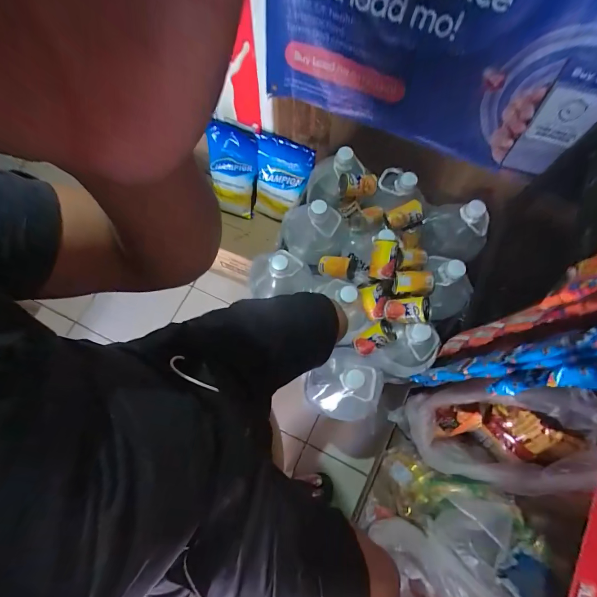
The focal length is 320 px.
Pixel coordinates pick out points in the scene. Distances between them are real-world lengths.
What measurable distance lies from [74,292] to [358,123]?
30.68 inches

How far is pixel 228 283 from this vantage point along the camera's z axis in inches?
44.06

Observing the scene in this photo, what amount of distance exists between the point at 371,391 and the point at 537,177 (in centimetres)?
60.9

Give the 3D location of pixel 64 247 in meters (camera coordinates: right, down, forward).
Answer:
(-0.179, -0.039, 0.236)

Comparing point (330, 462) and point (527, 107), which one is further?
point (330, 462)

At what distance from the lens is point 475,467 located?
583 mm

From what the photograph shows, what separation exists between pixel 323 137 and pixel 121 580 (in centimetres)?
100.1

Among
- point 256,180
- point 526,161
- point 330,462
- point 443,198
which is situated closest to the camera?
point 526,161

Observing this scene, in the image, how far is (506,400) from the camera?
0.564 meters

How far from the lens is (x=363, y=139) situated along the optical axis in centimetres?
84.7

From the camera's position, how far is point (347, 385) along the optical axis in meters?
0.655

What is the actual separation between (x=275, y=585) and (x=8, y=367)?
43.8 cm

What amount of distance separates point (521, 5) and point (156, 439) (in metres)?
0.848

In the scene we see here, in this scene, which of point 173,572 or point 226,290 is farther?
point 226,290

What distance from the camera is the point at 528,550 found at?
53.7cm

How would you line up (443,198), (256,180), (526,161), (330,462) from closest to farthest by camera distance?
(526,161) < (443,198) < (330,462) < (256,180)

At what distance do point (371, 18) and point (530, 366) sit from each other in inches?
24.60

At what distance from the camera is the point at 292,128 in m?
0.965

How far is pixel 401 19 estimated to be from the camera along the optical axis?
2.161 ft

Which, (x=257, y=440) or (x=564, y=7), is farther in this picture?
(x=564, y=7)

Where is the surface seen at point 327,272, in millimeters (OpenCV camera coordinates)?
(73, -65, 850)

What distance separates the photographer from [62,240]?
0.232 m

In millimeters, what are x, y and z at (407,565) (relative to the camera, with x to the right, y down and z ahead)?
(187, 462, 528)
